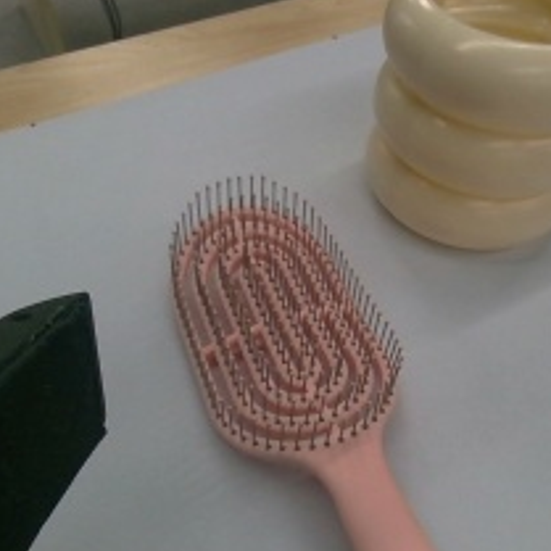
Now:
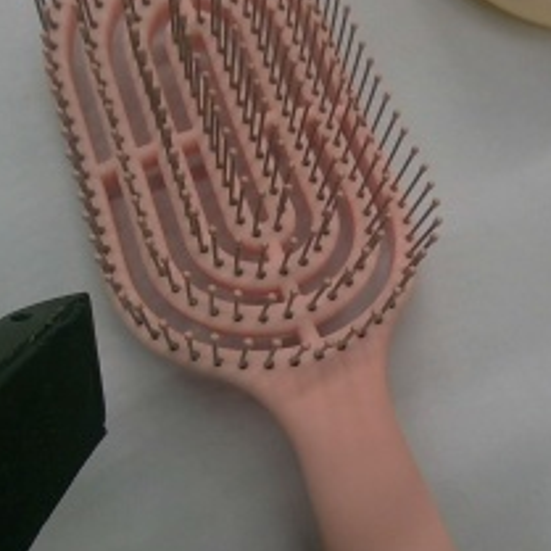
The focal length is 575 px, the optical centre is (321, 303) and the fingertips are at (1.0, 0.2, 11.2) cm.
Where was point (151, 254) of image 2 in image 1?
[238, 396]
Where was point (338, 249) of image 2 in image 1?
[348, 382]
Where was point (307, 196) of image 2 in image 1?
[327, 355]
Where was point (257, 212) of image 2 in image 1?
[298, 366]
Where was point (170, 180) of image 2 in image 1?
[246, 353]
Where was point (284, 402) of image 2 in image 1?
[323, 467]
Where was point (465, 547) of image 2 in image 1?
out of view
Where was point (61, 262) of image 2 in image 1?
[183, 407]
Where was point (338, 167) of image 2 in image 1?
[343, 338]
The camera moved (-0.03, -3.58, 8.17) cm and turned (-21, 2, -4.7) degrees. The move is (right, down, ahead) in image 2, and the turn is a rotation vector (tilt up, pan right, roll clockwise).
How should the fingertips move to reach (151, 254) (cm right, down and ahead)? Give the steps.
Match in image 1: (238, 396)
Lens distortion: small
Corrected for the turn = (238, 396) rotated by (21, -2, 4.7) degrees = (218, 175)
Parallax in y = 175 − 254 = -79 px
Pixels from centre = 175 − 303 = -128 px
Depth = (focal length × move down − pixels from centre × move ahead) / parallax = (575 × (-3.58) − (-128) × 8.17) / (-79) = (-2058.5 − (-1045.76)) / (-79) = -1012.74 / (-79) = 12.8 cm
Right of the camera = (x − centre x) × depth / focal length = (151 − 321) × 12.8 / 575 = -3.8 cm
Down from the camera = (y − centre y) × depth / focal length = (254 − 303) × 12.8 / 575 = -1.1 cm
From the fingertips = (right, down, depth) − fingertips = (-3.8, -1.1, 12.8) − (1.0, 0.2, 11.2) = (-4.8, -1.3, 1.6) cm
If I closed now, would that point be between the fingertips? no
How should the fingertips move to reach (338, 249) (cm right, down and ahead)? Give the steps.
Match in image 1: (348, 382)
Lens distortion: small
Corrected for the turn = (348, 382) rotated by (21, -2, 4.7) degrees = (330, 170)
Parallax in y = 170 − 249 = -79 px
Pixels from centre = 170 − 303 = -133 px
Depth = (focal length × move down − pixels from centre × move ahead) / parallax = (575 × (-3.58) − (-133) × 8.17) / (-79) = (-2058.5 − (-1086.61)) / (-79) = -971.89 / (-79) = 12.3 cm
Right of the camera = (x − centre x) × depth / focal length = (338 − 321) × 12.3 / 575 = 0.4 cm
Down from the camera = (y − centre y) × depth / focal length = (249 − 303) × 12.3 / 575 = -1.2 cm
From the fingertips = (right, down, depth) − fingertips = (0.4, -1.2, 12.3) − (1.0, 0.2, 11.2) = (-0.6, -1.4, 1.1) cm
If I closed now, would that point be between the fingertips? no
